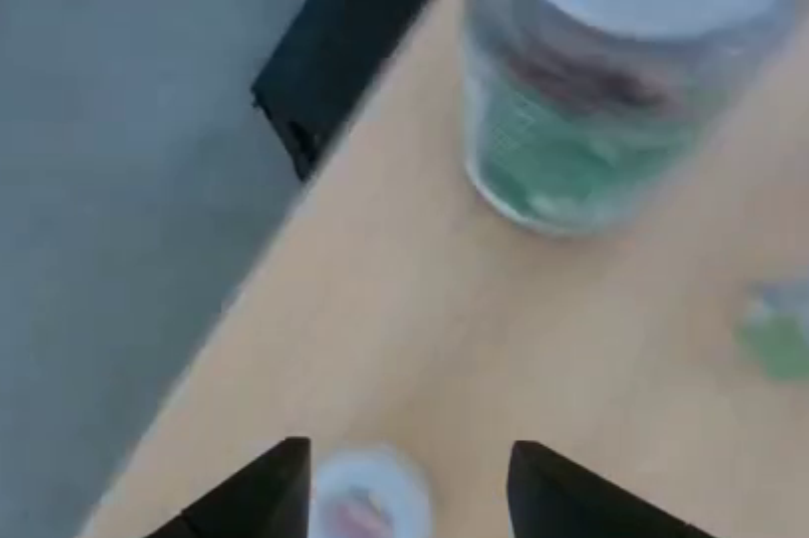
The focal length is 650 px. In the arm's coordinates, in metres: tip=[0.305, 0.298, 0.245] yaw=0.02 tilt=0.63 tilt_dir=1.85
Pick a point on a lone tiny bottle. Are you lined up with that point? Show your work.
Lone tiny bottle: pixel (363, 523)
Where the gripper would land if lowered straight down: (444, 497)
Gap right in the picture ≈ -0.024 m
Gap up in the picture ≈ -0.008 m
Picture right, in the arm's axes = (cos(yaw), sin(yaw)) = (cos(0.02), sin(0.02)) = (1.000, 0.020)
Picture up, in the arm's axes = (-sin(yaw), cos(yaw)) = (-0.020, 1.000)
Move = gap right · picture right + gap up · picture up = -0.024 · (1.000, 0.020) + (-0.008) · (-0.020, 1.000) = (-0.024, -0.008) m
Target = tip + move = (0.305, 0.298) + (-0.024, -0.008) = (0.281, 0.290) m
Length of the move = √((-0.024)² + (-0.008)²) = 0.025 m
Lined up (within 0.02 m)? 0.025 ≥ 0.02, so no
